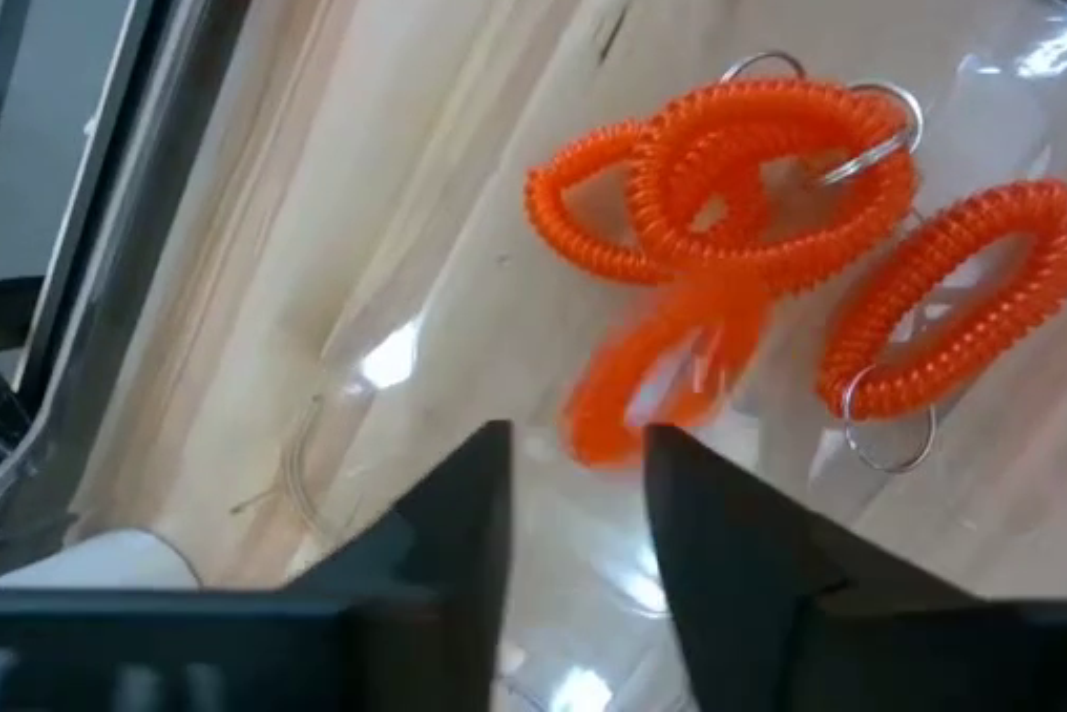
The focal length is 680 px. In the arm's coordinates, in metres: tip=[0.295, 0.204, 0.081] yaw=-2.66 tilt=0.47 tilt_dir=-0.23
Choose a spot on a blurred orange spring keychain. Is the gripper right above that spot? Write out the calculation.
Blurred orange spring keychain: at (660, 377)
Spot straight below the gripper: (662, 406)
Error right in the picture ≈ -0.001 m
Error up in the picture ≈ 0.007 m
Picture right, in the arm's axes = (cos(yaw), sin(yaw)) = (cos(-2.66), sin(-2.66)) = (-0.886, -0.463)
Picture up, in the arm's axes = (-sin(yaw), cos(yaw)) = (0.463, -0.886)
Move = error right × picture right + error up × picture up = -0.001 × (-0.886, -0.463) + 0.007 × (0.463, -0.886) = (0.004, -0.006) m
Target = tip + move = (0.295, 0.204) + (0.004, -0.006) = (0.299, 0.198) m
Length of the move = √(0.004² + (-0.006)²) = 0.007 m
Lined up (within 0.02 m)? 0.007 < 0.02, so yes
